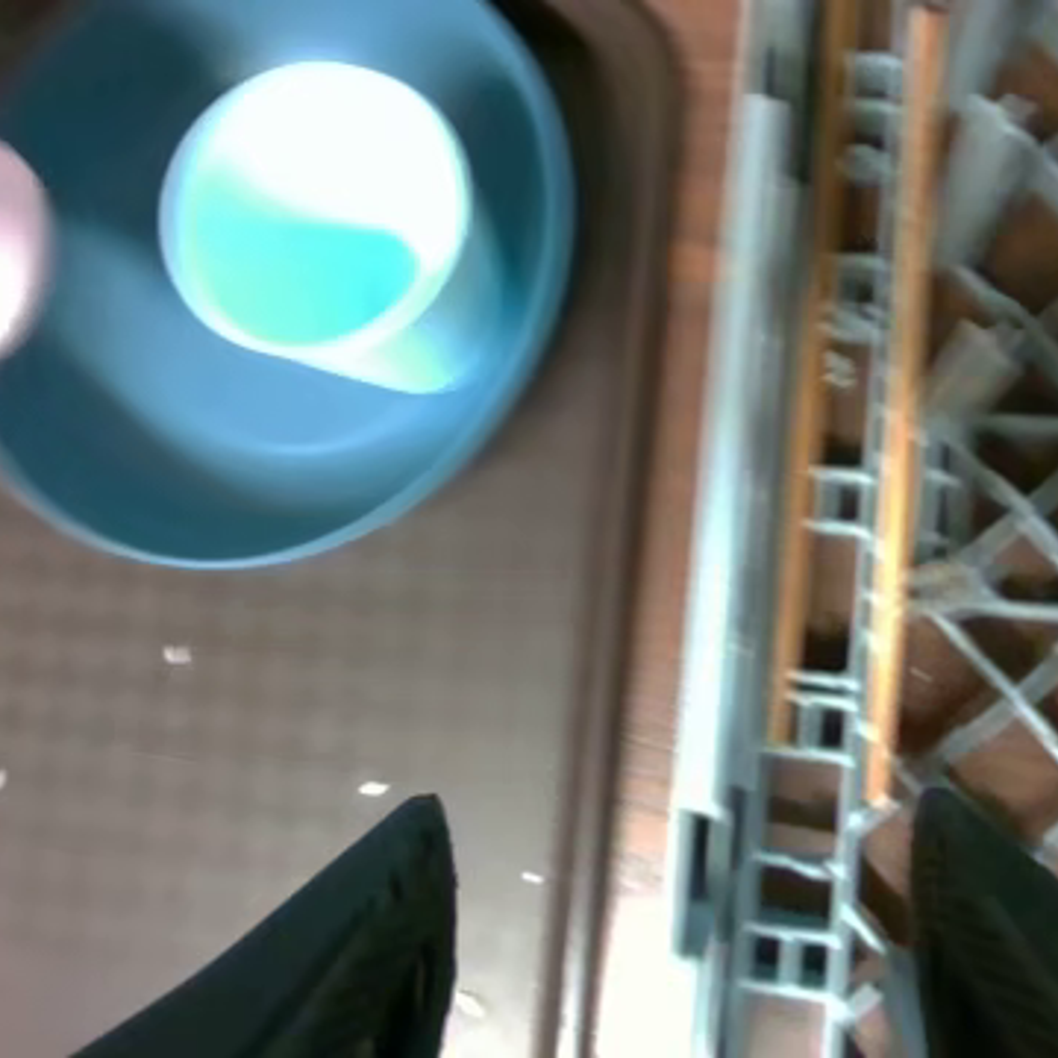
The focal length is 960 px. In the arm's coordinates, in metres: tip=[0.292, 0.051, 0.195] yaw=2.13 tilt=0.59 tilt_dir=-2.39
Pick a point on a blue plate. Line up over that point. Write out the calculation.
Blue plate: pixel (213, 456)
Where the gripper would land: (726, 767)
Offset right in the image ≈ -0.179 m
Offset up in the image ≈ 0.092 m
Image right, in the arm's axes = (cos(yaw), sin(yaw)) = (cos(2.13), sin(2.13)) = (-0.531, 0.848)
Image up, in the arm's axes = (-sin(yaw), cos(yaw)) = (-0.848, -0.531)
Move = offset right * image right + offset up * image up = -0.179 * (-0.531, 0.848) + 0.092 * (-0.848, -0.531) = (0.017, -0.201) m
New position = tip + move = (0.292, 0.051) + (0.017, -0.201) = (0.309, -0.150) m
Distance to move = sqrt(0.017^2 + (-0.201)^2) = 0.202 m
Lined up to begin with (within 0.02 m)? 0.202 >= 0.02, so no
